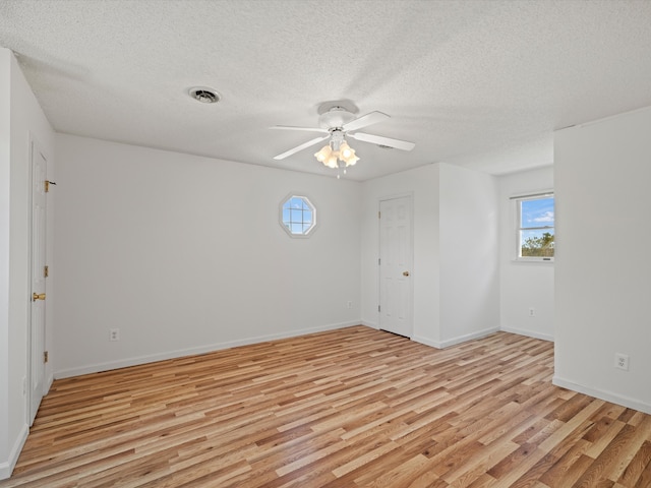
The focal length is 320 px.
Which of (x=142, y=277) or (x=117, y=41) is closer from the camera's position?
(x=117, y=41)

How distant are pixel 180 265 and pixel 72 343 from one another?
4.13 ft

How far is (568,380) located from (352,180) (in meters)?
3.76

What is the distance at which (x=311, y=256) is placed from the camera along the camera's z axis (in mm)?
4906

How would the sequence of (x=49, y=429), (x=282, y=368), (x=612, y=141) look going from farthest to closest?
1. (x=282, y=368)
2. (x=612, y=141)
3. (x=49, y=429)

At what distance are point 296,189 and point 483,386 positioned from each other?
3.37 meters

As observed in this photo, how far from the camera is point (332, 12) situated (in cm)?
153

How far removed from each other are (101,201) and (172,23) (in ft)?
8.18

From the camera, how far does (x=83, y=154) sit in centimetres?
331

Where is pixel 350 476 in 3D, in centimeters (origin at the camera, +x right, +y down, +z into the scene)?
(14, 133, 184)

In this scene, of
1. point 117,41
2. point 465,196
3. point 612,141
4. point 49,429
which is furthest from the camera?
point 465,196

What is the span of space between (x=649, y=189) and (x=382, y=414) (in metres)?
2.75

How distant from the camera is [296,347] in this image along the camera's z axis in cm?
421

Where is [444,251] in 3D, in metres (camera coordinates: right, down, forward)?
(1.56, 0.10, 4.24)

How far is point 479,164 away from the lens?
4266 mm

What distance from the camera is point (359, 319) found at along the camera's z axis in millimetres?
5449

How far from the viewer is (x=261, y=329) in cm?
444

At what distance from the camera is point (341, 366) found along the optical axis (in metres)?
3.55

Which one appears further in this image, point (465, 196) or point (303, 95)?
point (465, 196)

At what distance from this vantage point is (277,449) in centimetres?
209

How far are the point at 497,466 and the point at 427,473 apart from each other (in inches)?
17.5

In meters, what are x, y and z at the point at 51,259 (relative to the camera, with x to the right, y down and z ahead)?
(-2.64, 0.15, 3.10)

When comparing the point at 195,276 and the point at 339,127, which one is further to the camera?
the point at 195,276
